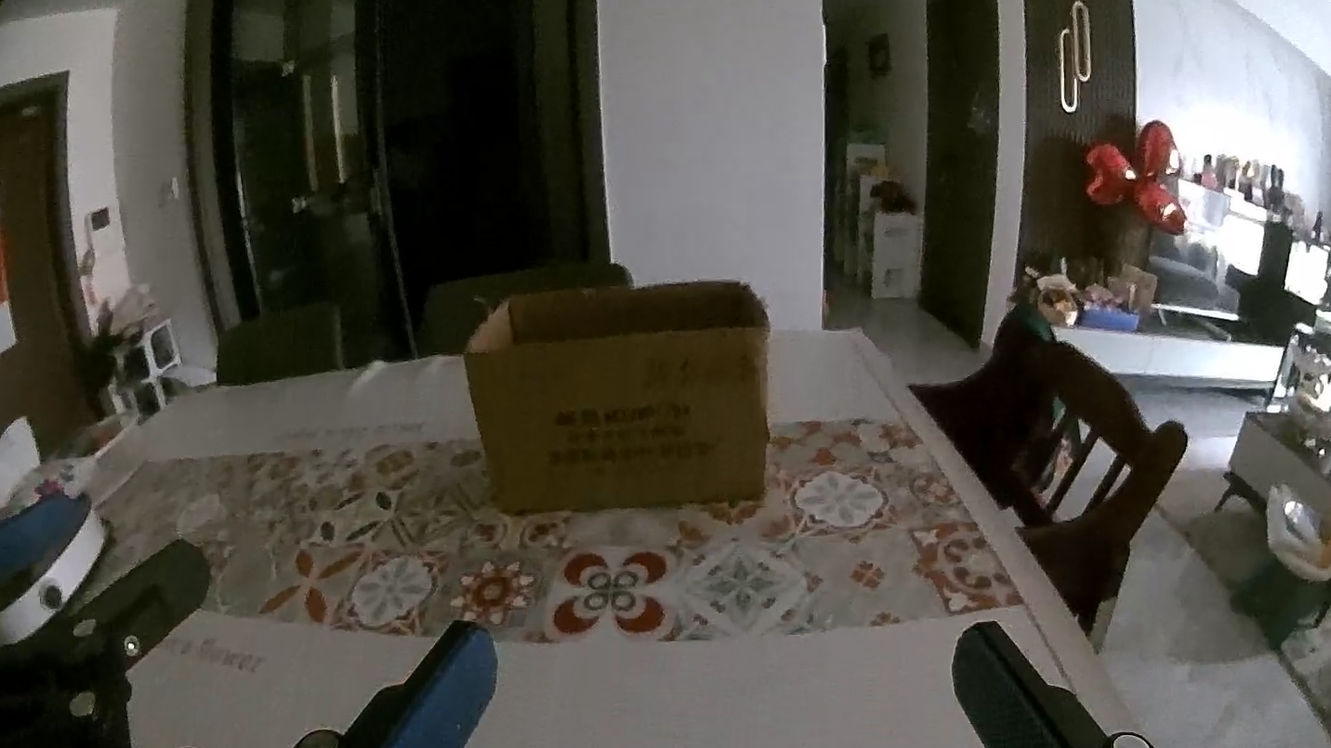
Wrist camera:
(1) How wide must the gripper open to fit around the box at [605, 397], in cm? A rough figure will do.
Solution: 22 cm.
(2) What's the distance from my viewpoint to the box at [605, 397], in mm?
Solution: 414 mm.
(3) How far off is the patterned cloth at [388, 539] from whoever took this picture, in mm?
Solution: 435 mm.
